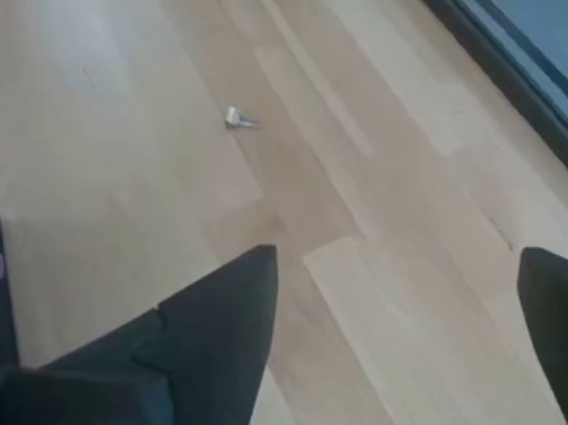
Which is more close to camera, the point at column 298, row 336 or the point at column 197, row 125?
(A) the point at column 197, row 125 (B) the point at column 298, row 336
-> B
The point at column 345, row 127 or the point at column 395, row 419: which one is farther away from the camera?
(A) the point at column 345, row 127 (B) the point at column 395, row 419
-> A
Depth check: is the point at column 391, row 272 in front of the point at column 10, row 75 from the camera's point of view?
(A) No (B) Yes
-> B
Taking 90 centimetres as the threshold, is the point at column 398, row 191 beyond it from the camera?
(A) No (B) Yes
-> A
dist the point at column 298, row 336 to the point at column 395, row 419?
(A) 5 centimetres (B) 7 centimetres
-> B
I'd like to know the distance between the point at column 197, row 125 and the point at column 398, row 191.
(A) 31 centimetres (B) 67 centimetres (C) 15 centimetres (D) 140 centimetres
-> C
